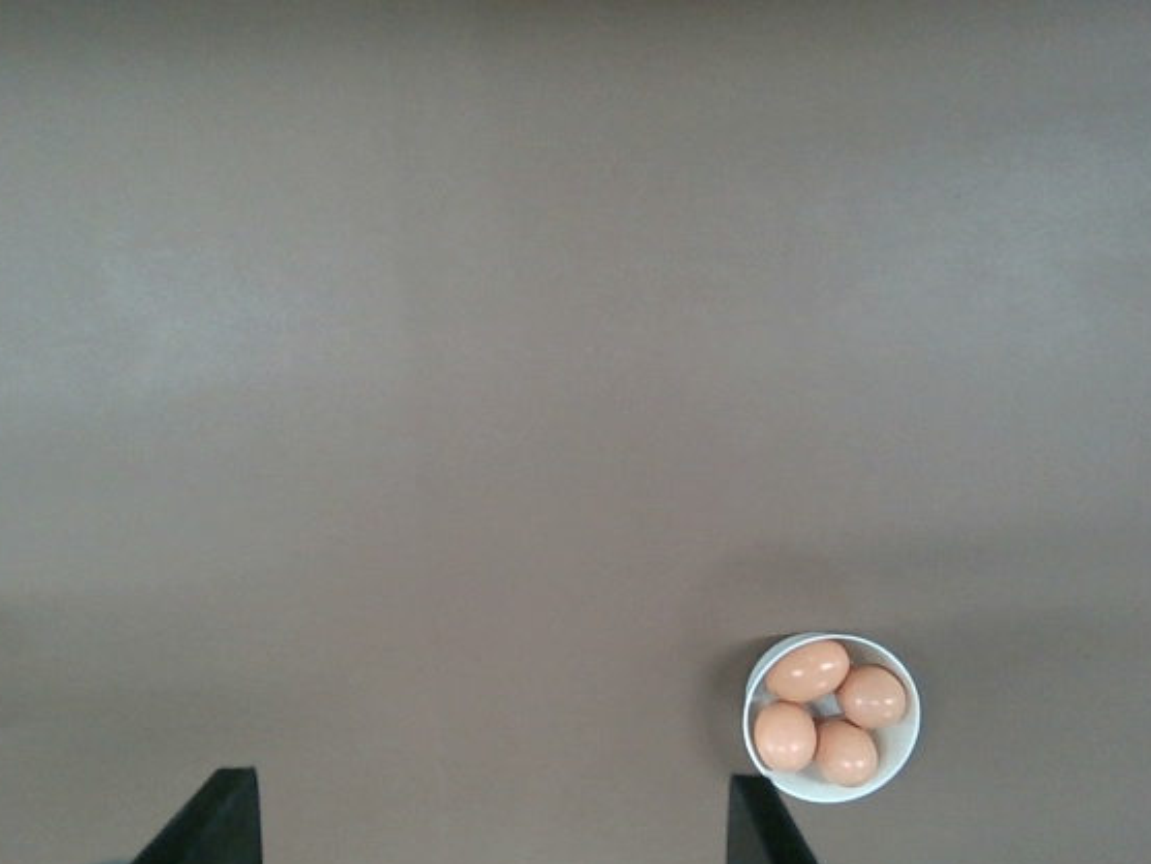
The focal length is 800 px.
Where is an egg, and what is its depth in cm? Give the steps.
Location: (806, 672)
Edge pixels: (771, 692), (847, 654)
Apparent size = √((847 − 771)² + (692 − 654)²) = 85 px
Physical size ≈ 5.7 cm
Depth = focal length × physical size ÷ apparent size = 800 × 5.7 ÷ 85 = 53.6 cm
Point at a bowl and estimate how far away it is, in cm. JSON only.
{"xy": [893, 738], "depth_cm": 54.9}
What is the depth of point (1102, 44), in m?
0.52
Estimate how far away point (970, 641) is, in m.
0.57
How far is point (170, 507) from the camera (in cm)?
57.2
